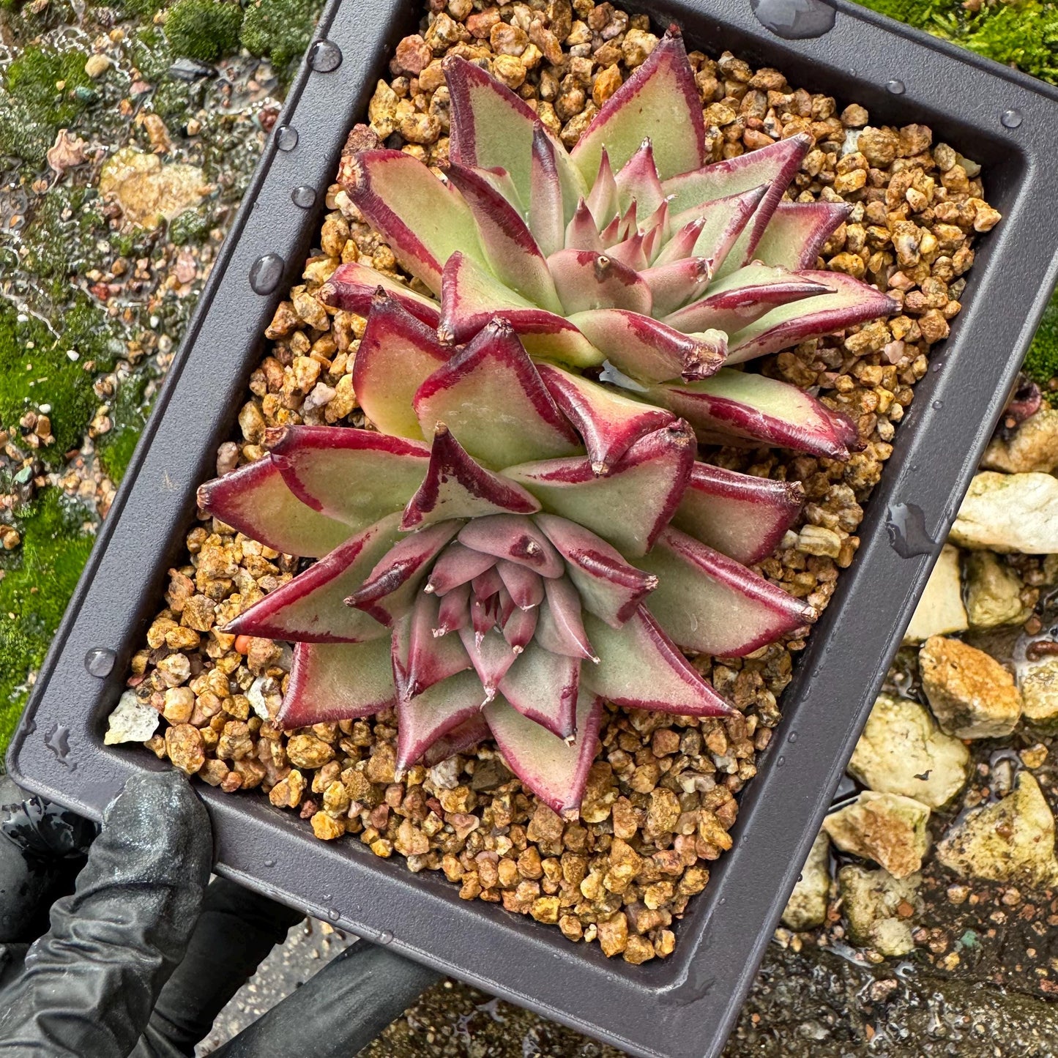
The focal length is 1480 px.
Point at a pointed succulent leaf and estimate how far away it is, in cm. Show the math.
Pixel: (758, 413)
Edge pixels: (651, 390), (860, 444)
Apparent size = sqrt((860 - 651)^2 + (444 - 390)^2) = 216 px
Physical size: about 4.4 cm
Depth = focal length * physical size / apparent size = 1480 * 4.4 / 216 = 30.1 cm
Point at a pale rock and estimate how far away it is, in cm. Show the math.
Pixel: (909, 755)
Edge pixels: (865, 725), (962, 787)
Apparent size = sqrt((962 - 865)^2 + (787 - 725)^2) = 115 px
Physical size: about 3.3 cm
Depth = focal length * physical size / apparent size = 1480 * 3.3 / 115 = 42.5 cm
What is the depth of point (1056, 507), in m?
0.406
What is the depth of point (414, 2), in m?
0.341
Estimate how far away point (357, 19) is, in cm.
33.8
